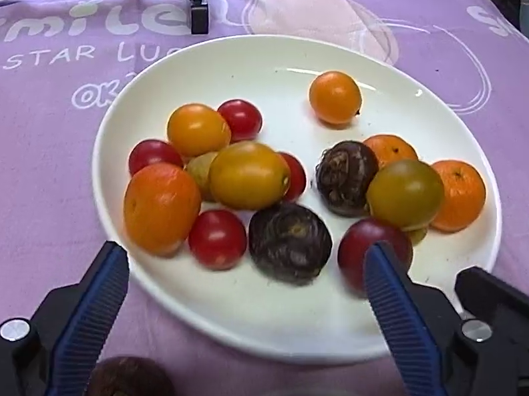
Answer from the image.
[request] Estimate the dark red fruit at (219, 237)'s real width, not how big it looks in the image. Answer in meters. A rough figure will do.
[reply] 0.03 m or so.
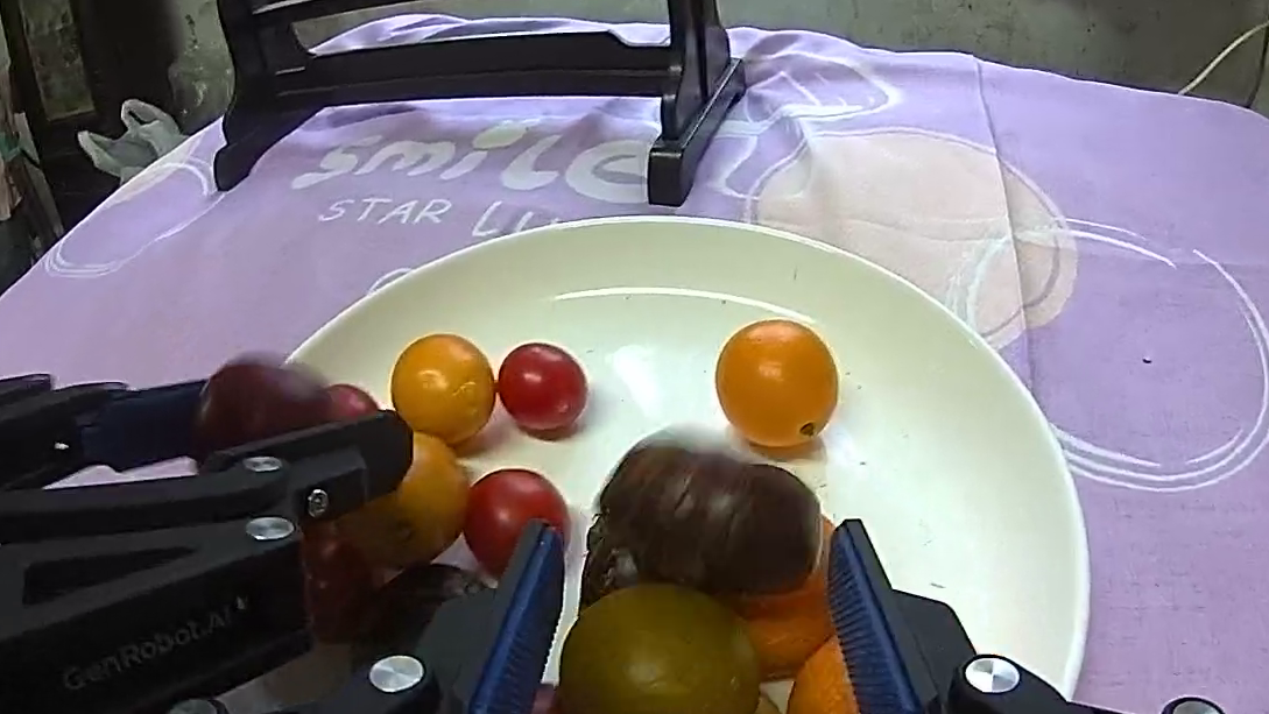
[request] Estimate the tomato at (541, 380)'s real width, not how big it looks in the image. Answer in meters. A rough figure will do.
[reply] 0.03 m or so.
